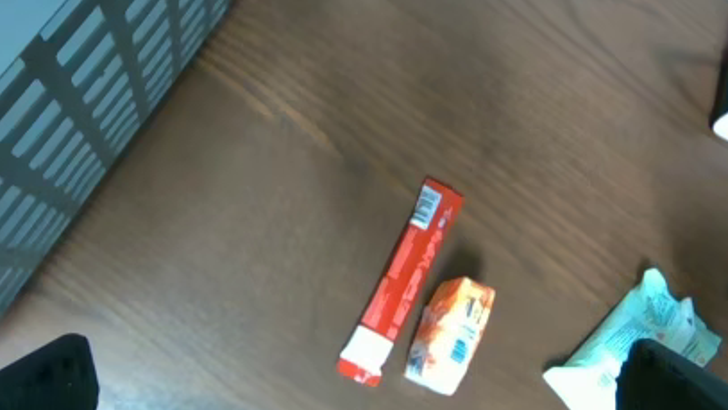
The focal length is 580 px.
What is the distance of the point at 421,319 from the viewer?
0.43 metres

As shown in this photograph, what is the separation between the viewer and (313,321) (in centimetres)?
42.1

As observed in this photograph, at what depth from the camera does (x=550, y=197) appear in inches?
18.72

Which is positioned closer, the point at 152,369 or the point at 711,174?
the point at 152,369

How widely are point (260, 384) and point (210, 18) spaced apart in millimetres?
252

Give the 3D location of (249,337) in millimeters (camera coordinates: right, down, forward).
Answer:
(-80, 91, 411)

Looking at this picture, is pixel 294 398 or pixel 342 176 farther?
pixel 342 176

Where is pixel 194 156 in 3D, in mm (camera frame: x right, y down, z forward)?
(-125, -36, 427)

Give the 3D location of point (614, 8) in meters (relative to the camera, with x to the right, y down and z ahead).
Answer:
(0.232, -0.183, 0.526)

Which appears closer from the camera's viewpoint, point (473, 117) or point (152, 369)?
point (152, 369)

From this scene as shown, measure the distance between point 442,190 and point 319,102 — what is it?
0.12 m

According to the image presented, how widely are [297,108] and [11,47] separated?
268 mm

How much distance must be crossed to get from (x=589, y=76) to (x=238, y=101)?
30.4 centimetres

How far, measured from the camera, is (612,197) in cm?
48.7

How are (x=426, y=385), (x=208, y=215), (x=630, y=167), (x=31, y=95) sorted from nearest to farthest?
1. (x=31, y=95)
2. (x=426, y=385)
3. (x=208, y=215)
4. (x=630, y=167)

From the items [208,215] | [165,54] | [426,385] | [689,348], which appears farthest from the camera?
[689,348]

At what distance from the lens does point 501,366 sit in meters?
0.44

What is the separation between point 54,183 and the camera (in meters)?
0.30

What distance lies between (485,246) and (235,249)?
19.1cm

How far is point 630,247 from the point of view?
1.576ft

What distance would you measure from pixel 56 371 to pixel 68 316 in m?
0.35

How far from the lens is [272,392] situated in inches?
16.04

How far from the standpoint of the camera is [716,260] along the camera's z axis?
49.4 centimetres
